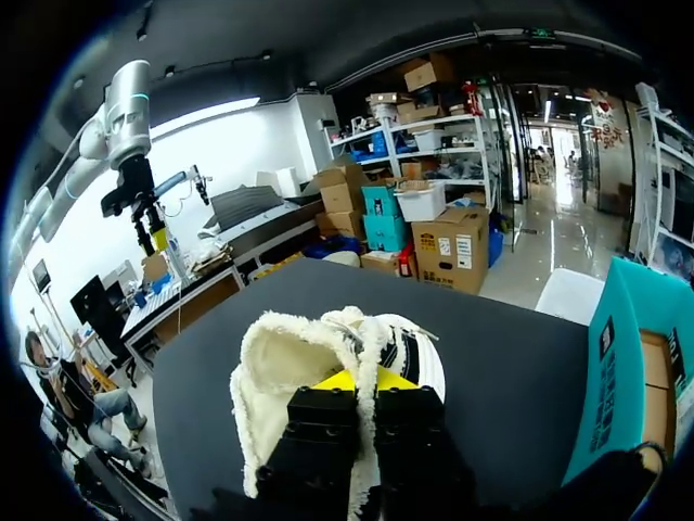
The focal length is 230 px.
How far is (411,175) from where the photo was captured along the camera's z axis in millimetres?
2518

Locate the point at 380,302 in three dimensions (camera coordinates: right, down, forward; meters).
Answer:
(0.039, 0.055, 0.499)

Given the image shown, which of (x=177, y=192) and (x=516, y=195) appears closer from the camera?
(x=516, y=195)

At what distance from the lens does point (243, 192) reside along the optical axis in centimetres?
257.4

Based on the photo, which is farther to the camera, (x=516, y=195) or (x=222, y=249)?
(x=516, y=195)

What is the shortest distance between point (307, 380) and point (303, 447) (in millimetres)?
68

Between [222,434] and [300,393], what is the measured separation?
34.0 cm

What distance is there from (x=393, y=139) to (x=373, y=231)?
5.013 feet

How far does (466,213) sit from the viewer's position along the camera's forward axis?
5.085 ft

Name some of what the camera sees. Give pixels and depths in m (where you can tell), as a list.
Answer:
- shoebox [628,357]
- shoe [316,357]: 0.125 m

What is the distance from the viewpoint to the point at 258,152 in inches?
108.39

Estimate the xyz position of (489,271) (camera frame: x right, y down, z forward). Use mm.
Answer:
(1105, -48, 1766)

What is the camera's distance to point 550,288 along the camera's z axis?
0.59 metres

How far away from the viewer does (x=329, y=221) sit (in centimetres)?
215.3

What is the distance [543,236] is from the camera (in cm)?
208.8

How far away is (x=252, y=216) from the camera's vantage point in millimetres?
2632

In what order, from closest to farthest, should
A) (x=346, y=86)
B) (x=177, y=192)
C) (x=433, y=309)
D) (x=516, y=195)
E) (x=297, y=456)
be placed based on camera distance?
1. (x=297, y=456)
2. (x=433, y=309)
3. (x=516, y=195)
4. (x=177, y=192)
5. (x=346, y=86)

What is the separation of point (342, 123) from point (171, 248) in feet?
11.65
